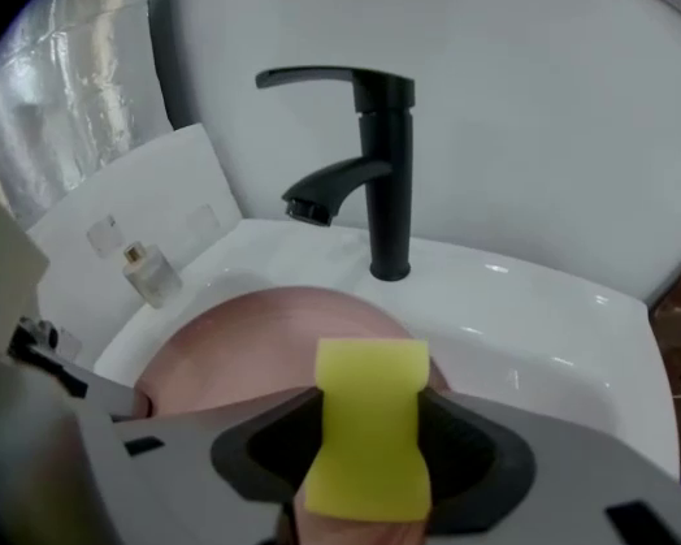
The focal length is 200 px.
the yellow scrubber at column 369, row 428 observed depth: 7.7 cm
camera distance the spot at pixel column 373, row 171 minus the spot at pixel column 411, row 386: 3.6 cm
camera proximity the spot at pixel column 543, row 315 vs the spot at pixel column 299, row 282: The spot at pixel column 543, row 315
the spot at pixel column 471, row 138 depth (from camera): 15.7 cm
the spot at pixel column 549, row 271 distance from lens: 15.6 cm
